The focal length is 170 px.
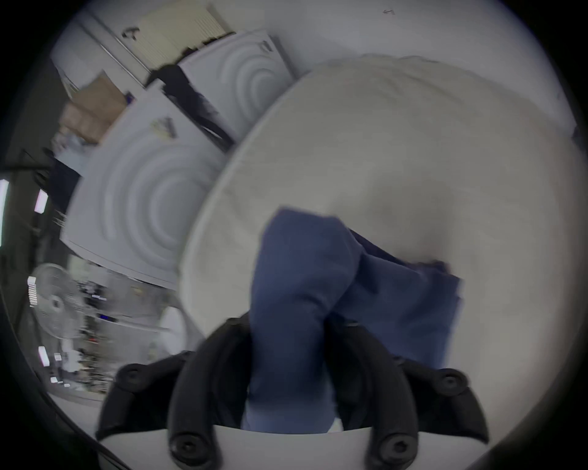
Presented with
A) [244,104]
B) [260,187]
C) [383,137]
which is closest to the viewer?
[383,137]

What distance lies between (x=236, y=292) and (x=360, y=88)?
1.809 feet

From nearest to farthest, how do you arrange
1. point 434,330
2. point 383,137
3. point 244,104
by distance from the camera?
point 434,330 → point 383,137 → point 244,104

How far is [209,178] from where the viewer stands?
558 millimetres

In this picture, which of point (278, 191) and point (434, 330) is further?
point (278, 191)

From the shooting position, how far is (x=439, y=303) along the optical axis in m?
0.128

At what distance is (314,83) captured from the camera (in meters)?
0.435

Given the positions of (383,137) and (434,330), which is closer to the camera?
(434,330)

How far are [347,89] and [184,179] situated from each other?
0.561m

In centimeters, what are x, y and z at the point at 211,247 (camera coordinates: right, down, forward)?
(-16.8, 2.3, 32.9)

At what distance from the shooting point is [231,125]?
21.80 inches

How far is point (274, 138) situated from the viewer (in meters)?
0.370

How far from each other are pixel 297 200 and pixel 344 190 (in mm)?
73

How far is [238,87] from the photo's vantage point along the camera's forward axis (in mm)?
500

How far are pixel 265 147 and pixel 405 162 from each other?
298mm

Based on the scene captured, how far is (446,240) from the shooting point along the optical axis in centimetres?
15.3

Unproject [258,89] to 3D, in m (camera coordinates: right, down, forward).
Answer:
(-0.158, -0.636, 0.573)

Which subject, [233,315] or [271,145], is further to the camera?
[271,145]

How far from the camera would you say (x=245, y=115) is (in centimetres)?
57.9

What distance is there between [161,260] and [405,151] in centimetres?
71.0

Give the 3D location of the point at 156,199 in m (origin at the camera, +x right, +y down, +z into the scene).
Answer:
(-0.426, -0.113, 0.423)

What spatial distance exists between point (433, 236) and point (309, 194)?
0.184 meters

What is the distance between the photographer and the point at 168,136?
0.388 metres
